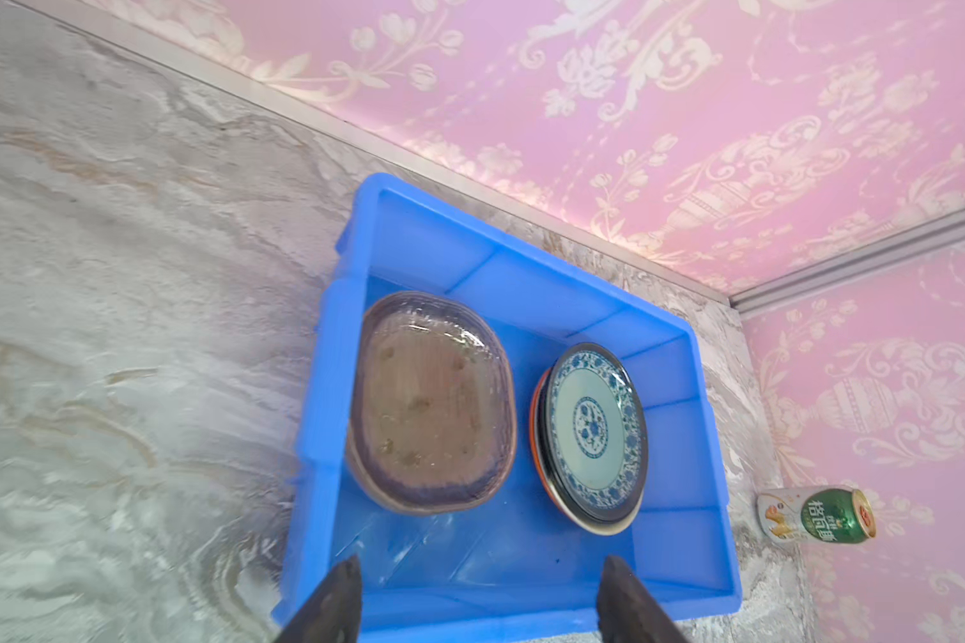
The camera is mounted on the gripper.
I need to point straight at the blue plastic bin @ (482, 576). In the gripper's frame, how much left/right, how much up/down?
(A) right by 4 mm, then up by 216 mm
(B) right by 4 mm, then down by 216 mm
B
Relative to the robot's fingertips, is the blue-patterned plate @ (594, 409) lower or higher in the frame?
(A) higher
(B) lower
A
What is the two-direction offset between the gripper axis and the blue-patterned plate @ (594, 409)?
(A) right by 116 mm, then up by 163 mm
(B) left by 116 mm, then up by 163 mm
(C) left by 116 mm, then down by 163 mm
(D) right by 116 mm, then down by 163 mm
D
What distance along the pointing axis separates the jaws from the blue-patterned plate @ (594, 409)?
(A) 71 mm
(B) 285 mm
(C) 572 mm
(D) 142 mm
B
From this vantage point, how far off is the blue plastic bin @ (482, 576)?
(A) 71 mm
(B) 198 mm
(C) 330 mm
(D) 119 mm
C
